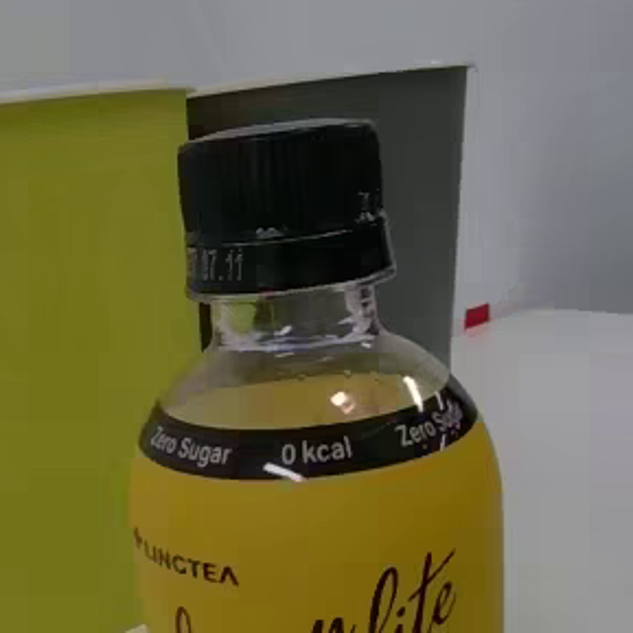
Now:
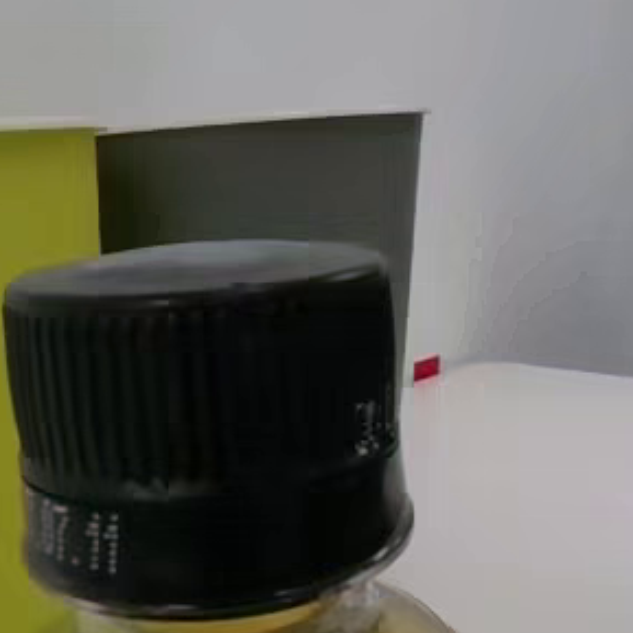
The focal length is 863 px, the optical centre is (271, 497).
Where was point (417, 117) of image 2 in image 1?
[461, 70]
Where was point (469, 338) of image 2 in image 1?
[515, 286]
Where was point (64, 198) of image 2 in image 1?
[163, 146]
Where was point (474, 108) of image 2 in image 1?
[521, 63]
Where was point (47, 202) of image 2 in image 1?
[149, 149]
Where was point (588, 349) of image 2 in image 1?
out of view
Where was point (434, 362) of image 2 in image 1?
[484, 310]
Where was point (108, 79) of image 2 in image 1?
[182, 45]
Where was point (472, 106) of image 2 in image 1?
[518, 61]
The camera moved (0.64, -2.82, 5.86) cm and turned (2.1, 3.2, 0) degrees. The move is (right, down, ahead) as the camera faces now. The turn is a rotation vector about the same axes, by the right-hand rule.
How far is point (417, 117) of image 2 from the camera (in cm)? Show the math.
Same point in image 1: (461, 70)
Lens distortion: small
Corrected for the turn = (461, 70) rotated by (-2.1, -3.2, 0) degrees = (408, 113)
Shift in x = 408 − 417 = -9 px, too small to triangulate
Estimated depth ≈ 40.2 cm
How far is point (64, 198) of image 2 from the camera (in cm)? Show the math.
Same point in image 1: (163, 146)
Lens distortion: small
Corrected for the turn = (163, 146) rotated by (-2.1, -3.2, 0) degrees = (116, 180)
Shift in x = 116 − 64 = 52 px
Pixels from centre = 116 − 271 = -155 px
Depth = (focal length × move right − pixels from centre × move ahead) / shift = (863 × 0.64 − (-155) × 5.86) / 52 = (552.32 − (-908.3)) / 52 = 1460.62 / 52 = 28.1 cm
